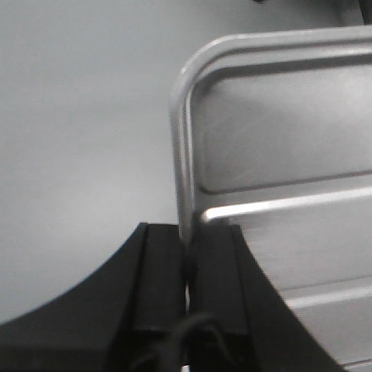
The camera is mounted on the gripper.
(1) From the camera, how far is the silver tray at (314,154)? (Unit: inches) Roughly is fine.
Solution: It's 5 in away.
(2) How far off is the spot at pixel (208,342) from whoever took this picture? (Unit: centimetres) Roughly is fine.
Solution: Estimated at 8 cm.
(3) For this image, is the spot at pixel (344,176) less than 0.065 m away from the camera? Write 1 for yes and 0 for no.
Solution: 0
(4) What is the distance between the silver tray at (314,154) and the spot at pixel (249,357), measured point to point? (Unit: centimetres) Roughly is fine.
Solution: Somewhere around 9 cm.
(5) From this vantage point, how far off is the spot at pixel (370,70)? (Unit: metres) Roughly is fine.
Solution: About 0.14 m from the camera.
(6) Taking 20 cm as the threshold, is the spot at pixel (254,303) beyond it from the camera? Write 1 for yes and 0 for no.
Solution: 0
